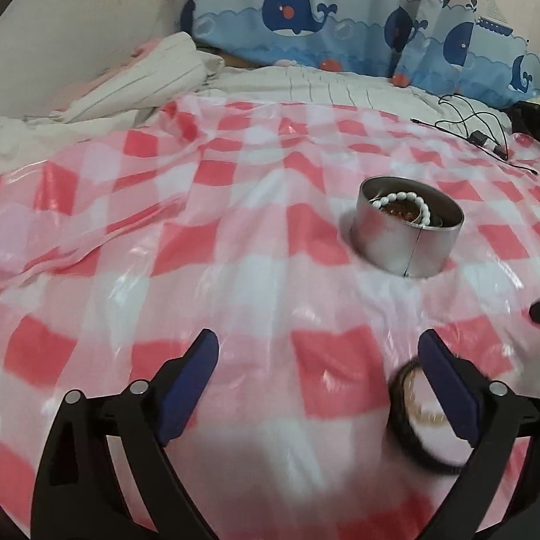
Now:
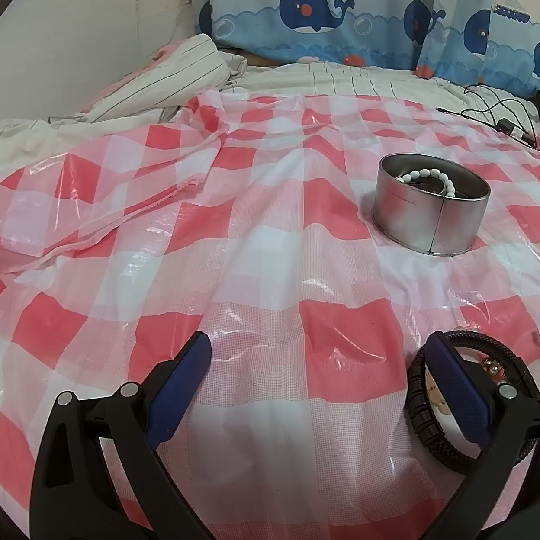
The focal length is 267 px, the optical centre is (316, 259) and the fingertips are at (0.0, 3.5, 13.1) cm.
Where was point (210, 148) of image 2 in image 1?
[191, 163]
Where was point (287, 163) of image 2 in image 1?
[269, 185]
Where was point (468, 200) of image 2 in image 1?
[443, 229]
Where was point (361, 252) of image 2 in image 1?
[342, 279]
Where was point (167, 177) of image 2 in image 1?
[149, 193]
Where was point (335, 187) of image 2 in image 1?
[316, 210]
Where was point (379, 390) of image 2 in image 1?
[366, 408]
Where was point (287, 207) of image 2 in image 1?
[271, 233]
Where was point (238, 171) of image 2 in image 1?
[219, 188]
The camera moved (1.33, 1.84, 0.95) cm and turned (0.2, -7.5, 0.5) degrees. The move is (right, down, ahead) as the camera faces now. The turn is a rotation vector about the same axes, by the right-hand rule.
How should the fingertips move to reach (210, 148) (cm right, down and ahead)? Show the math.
In image 1: (191, 163)
Lens distortion: too large to triangulate
Estimated depth ~ 25.7 cm
Right of the camera ~ -11.5 cm
Down from the camera ~ -12.1 cm
From the fingertips = (right, down, depth) - fingertips = (-11.5, -12.1, 25.7) - (0.0, 3.5, 13.1) = (-11.5, -15.6, 12.6) cm
Is that point where the fingertips would close? no
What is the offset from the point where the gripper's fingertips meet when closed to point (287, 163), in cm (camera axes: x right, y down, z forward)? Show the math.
In image 1: (269, 185)
Lens distortion: too large to triangulate
Estimated depth ~ 22.7 cm
Right of the camera ~ -2.6 cm
Down from the camera ~ -8.6 cm
From the fingertips = (right, down, depth) - fingertips = (-2.6, -8.6, 22.7) - (0.0, 3.5, 13.1) = (-2.6, -12.1, 9.6) cm
Is that point where the fingertips would close? no
